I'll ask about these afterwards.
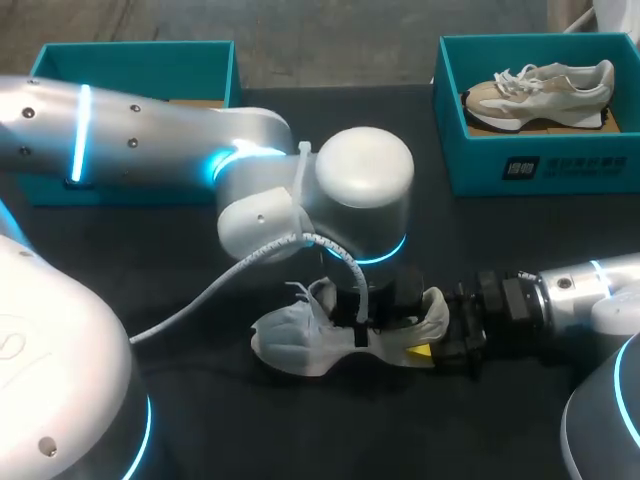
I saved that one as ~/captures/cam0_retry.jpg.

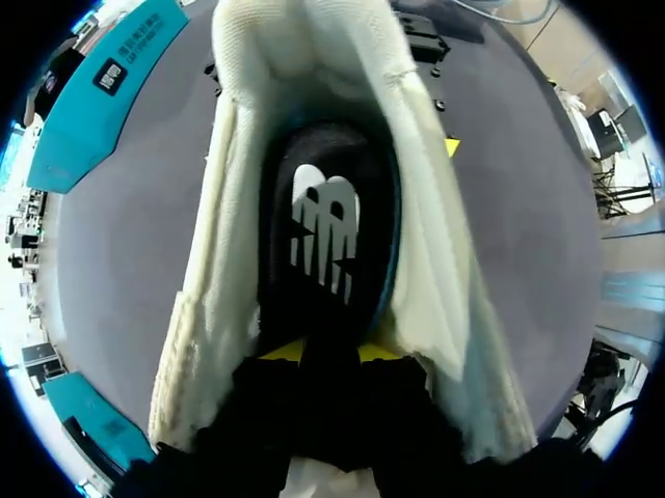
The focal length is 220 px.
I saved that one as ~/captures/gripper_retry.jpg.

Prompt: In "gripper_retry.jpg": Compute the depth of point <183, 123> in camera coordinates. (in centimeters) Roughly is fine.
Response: approx. 15 cm

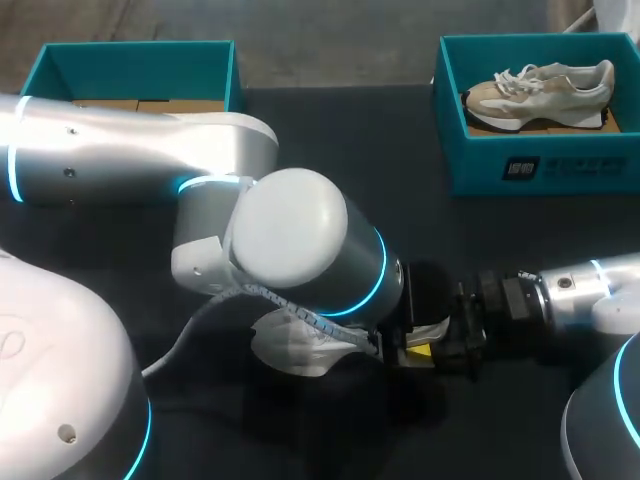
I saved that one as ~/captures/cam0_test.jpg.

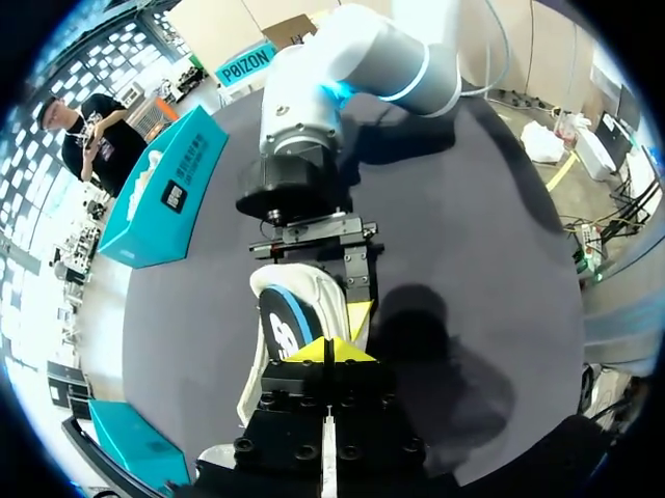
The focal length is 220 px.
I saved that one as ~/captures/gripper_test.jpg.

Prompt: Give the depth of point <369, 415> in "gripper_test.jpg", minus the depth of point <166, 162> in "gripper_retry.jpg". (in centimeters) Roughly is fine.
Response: -9 cm

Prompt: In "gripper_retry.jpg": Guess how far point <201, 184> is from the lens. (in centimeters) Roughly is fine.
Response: approx. 14 cm

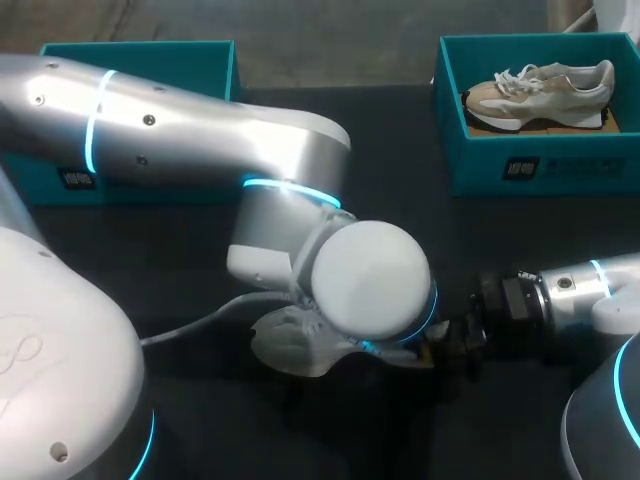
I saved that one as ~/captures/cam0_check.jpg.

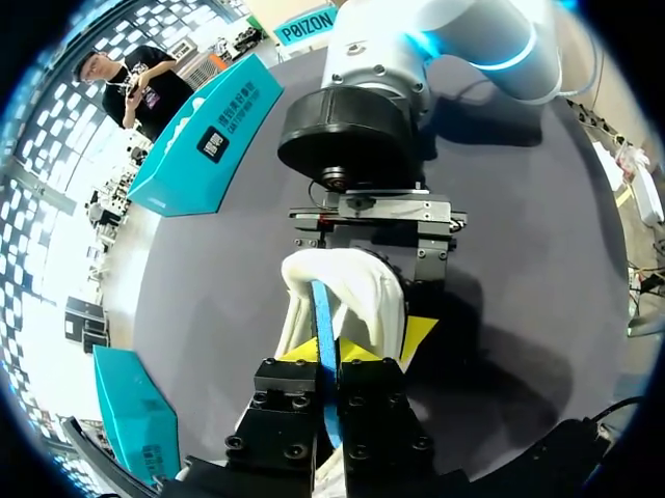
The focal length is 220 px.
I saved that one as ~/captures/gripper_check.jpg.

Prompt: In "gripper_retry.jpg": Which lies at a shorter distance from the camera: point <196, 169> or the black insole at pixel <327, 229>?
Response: the black insole at pixel <327, 229>

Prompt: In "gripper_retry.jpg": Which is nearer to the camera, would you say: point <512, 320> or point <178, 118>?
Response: point <512, 320>

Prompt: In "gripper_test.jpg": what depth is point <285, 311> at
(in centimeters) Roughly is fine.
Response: approx. 14 cm

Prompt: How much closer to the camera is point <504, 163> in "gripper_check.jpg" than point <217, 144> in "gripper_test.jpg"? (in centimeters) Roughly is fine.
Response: 28 cm

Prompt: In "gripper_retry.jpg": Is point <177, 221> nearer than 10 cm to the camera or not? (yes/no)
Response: no

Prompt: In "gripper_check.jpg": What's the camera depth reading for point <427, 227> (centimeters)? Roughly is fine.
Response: approx. 12 cm

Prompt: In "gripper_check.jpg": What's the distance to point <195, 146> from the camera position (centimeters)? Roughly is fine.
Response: approx. 28 cm

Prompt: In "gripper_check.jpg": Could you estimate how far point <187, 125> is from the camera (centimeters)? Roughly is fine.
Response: approx. 26 cm

